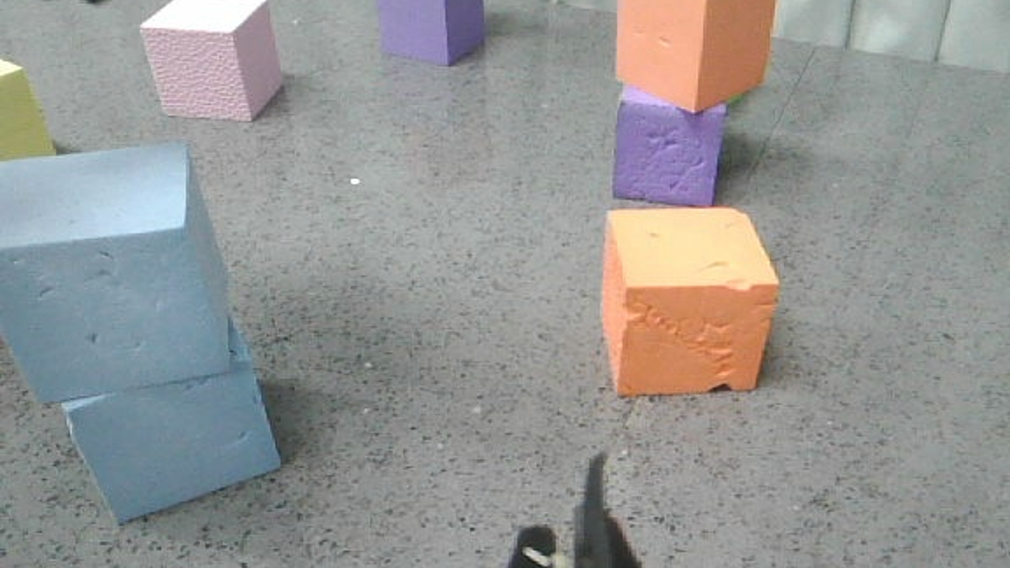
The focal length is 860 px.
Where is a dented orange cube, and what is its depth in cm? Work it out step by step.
Location: (695, 14)
Edge pixels: (618, 32), (770, 32)
Span in pixels = 770 - 618 = 152 px
Physical span ≈ 8.2 cm
Distance = focal length * physical span / span in pixels = 860 * 8.2 / 152 = 46.4 cm
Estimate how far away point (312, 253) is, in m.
0.463
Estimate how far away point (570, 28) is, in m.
0.723
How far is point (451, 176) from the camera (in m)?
0.530
